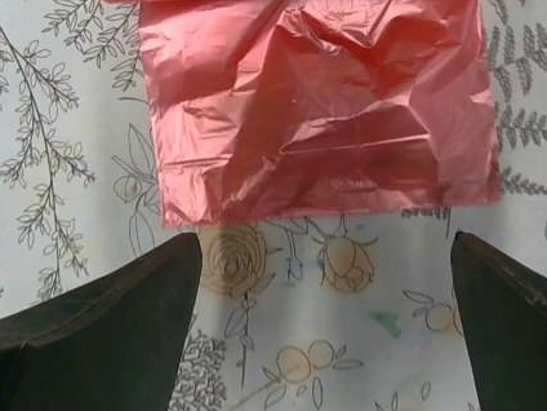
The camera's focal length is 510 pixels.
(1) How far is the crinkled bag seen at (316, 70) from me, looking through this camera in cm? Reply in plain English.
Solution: The crinkled bag sits about 15cm away.
